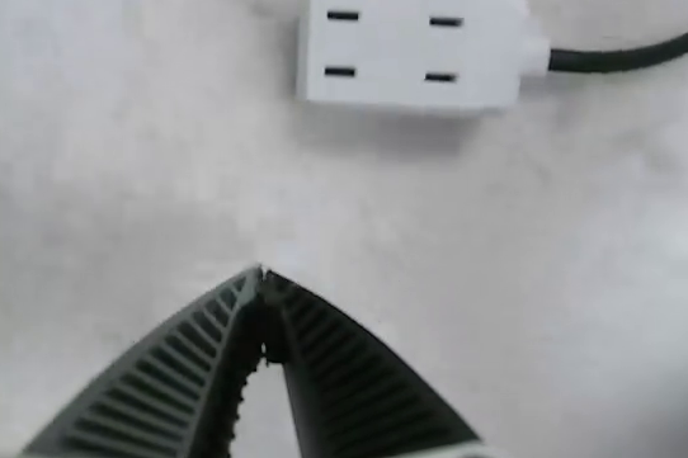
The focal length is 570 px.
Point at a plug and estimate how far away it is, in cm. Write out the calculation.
Pixel: (451, 50)
Edge pixels: (299, 40), (549, 53)
Apparent span = sqrt((549 - 299)^2 + (53 - 40)^2) = 250 px
Real span: about 6.0 cm
Depth = focal length * real span / apparent span = 570 * 6.0 / 250 = 13.7 cm
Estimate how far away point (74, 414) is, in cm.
8.6
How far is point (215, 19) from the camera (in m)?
0.139
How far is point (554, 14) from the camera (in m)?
0.137
